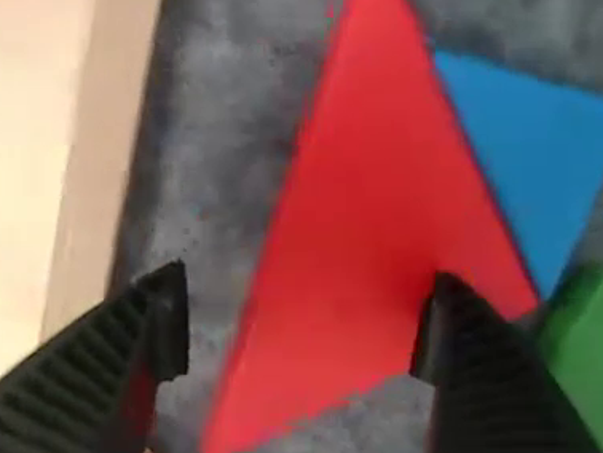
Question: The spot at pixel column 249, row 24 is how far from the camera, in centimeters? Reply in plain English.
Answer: About 11.2 cm.

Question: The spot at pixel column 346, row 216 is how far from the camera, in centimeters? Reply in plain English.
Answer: About 11.4 cm.

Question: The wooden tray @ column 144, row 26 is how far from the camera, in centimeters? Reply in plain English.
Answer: About 10.2 cm.

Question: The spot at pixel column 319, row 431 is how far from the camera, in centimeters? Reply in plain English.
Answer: About 14.3 cm.

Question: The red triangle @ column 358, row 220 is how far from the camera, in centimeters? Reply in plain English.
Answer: About 11.4 cm.

